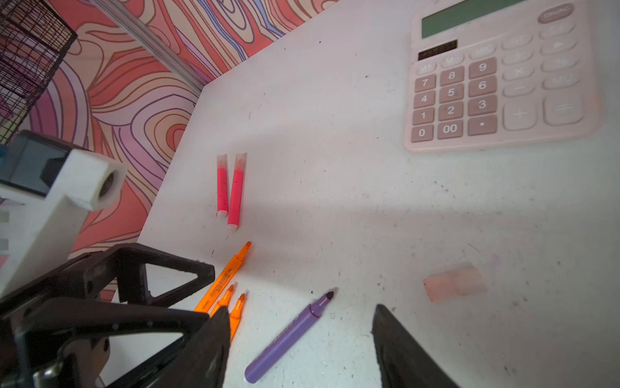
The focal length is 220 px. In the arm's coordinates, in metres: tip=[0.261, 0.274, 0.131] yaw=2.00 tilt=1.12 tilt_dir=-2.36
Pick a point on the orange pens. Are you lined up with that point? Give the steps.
Orange pens: pixel (228, 272)
Going straight down, the gripper lands at: (378, 323)
Offset right in the image ≈ -0.182 m
Offset up in the image ≈ 0.059 m
Image right, in the arm's axes = (cos(yaw), sin(yaw)) = (cos(2.00), sin(2.00)) = (-0.416, 0.909)
Image up, in the arm's axes = (-sin(yaw), cos(yaw)) = (-0.909, -0.416)
Move = offset right × image right + offset up × image up = -0.182 × (-0.416, 0.909) + 0.059 × (-0.909, -0.416) = (0.022, -0.190) m
Target = tip + move = (0.261, 0.274) + (0.022, -0.190) = (0.283, 0.084) m
Length of the move = √(0.022² + (-0.190)²) = 0.191 m
Lined up (within 0.02 m)? 0.191 ≥ 0.02, so no
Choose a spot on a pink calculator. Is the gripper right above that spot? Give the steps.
Pink calculator: pixel (503, 77)
Going straight down, the gripper lands at: (378, 323)
Offset right in the image ≈ 0.140 m
Offset up in the image ≈ 0.158 m
Image right, in the arm's axes = (cos(yaw), sin(yaw)) = (cos(2.00), sin(2.00)) = (-0.416, 0.909)
Image up, in the arm's axes = (-sin(yaw), cos(yaw)) = (-0.909, -0.416)
Move = offset right × image right + offset up × image up = 0.140 × (-0.416, 0.909) + 0.158 × (-0.909, -0.416) = (-0.202, 0.062) m
Target = tip + move = (0.261, 0.274) + (-0.202, 0.062) = (0.059, 0.336) m
Length of the move = √((-0.202)² + 0.062²) = 0.211 m
Lined up (within 0.02 m)? 0.211 ≥ 0.02, so no
